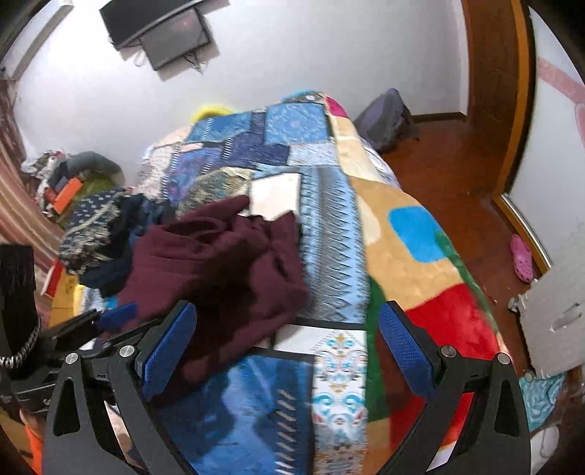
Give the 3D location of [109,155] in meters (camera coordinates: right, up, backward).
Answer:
(-1.423, 0.695, -1.314)

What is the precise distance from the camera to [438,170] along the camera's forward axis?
1.06 m

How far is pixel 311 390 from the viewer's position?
0.586 ft

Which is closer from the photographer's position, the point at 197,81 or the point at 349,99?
the point at 197,81

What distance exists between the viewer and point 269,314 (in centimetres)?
19.2

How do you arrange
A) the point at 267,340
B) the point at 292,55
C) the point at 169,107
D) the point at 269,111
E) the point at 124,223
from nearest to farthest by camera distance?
the point at 267,340 < the point at 124,223 < the point at 269,111 < the point at 292,55 < the point at 169,107

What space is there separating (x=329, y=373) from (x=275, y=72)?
61.09 inches

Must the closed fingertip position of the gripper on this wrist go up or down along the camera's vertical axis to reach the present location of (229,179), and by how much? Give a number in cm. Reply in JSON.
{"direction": "up", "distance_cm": 15.3}

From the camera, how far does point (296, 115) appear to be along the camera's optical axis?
66.2cm

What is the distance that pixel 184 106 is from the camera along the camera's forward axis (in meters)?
1.23

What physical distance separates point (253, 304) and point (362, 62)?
165.4 cm

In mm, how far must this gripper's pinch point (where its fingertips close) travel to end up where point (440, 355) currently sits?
89

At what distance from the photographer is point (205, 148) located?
0.65 m

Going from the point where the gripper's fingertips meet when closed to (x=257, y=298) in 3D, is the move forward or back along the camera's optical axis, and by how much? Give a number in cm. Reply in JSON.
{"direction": "forward", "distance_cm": 6.9}

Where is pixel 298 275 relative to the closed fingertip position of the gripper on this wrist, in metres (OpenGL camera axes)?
(0.011, 0.004, -0.083)

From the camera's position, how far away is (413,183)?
3.466ft

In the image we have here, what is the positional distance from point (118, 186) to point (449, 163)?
2536mm

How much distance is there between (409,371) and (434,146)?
1.66 meters

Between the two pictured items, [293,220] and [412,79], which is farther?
[412,79]

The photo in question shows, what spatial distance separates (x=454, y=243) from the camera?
76.8cm

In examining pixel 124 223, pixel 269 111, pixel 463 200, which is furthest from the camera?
pixel 463 200

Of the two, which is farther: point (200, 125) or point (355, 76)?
point (355, 76)

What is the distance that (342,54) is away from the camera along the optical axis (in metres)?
1.06

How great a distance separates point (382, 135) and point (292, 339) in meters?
1.39

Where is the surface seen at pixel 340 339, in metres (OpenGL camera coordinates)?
(0.055, -0.099, -0.208)

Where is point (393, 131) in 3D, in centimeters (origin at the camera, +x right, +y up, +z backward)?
(70.3, 71.7, -122.5)

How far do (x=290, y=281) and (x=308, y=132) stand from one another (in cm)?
55.4
